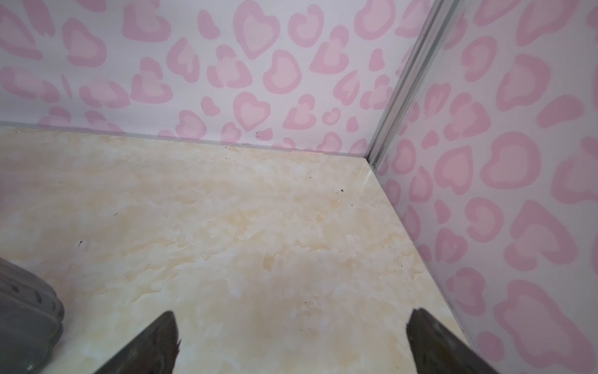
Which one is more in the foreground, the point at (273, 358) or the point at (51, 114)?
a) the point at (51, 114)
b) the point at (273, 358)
b
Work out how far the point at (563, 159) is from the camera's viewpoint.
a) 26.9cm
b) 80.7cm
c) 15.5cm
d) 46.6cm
a
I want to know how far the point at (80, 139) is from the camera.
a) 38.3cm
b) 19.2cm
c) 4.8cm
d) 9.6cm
a
